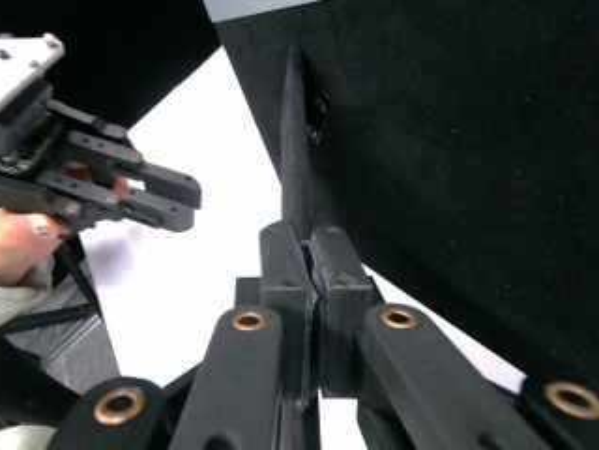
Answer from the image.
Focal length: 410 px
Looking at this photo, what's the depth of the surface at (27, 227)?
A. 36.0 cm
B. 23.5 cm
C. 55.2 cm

B

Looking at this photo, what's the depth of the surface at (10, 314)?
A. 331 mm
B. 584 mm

A

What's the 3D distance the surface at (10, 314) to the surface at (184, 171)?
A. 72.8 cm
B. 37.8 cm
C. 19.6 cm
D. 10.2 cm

C

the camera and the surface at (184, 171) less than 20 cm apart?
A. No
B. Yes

A

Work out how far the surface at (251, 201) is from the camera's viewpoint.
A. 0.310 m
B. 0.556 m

A

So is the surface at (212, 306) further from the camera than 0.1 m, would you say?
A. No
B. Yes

B

